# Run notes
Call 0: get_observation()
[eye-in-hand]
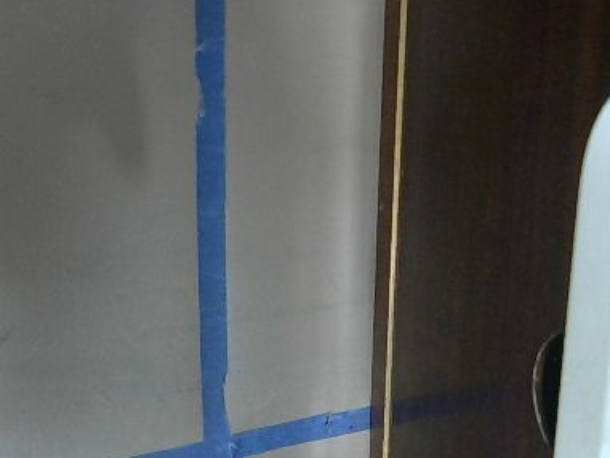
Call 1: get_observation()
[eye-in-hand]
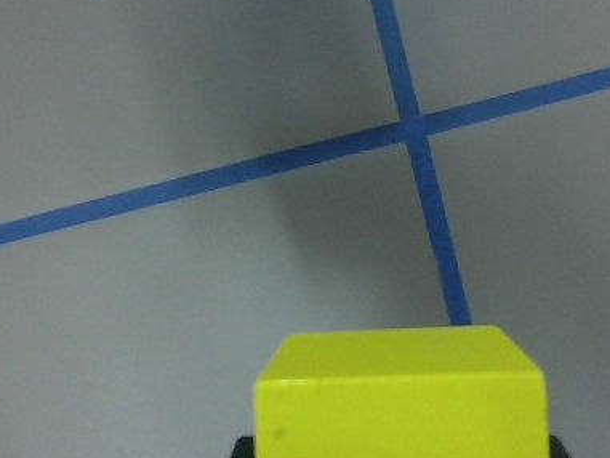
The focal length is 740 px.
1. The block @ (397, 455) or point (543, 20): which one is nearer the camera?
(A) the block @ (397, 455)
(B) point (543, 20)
A
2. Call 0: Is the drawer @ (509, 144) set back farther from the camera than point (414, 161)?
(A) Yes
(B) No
B
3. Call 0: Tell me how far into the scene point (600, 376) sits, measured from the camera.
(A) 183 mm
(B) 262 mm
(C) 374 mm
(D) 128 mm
D
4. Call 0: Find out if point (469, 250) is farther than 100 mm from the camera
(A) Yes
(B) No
A
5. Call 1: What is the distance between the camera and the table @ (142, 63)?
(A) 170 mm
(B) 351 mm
B
